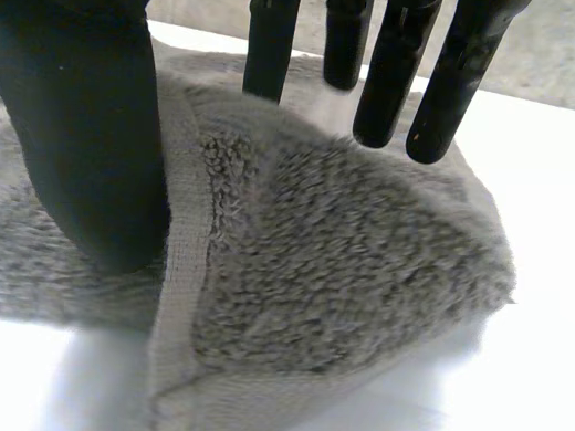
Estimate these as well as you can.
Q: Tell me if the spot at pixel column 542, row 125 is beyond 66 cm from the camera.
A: no
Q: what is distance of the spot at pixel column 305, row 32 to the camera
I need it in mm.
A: around 581 mm
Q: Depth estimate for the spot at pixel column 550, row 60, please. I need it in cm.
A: around 55.3 cm
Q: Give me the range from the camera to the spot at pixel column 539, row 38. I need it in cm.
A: around 54.3 cm
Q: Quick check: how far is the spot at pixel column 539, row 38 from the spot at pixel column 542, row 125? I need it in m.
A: around 0.124 m
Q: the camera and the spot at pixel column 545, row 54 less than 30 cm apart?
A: no
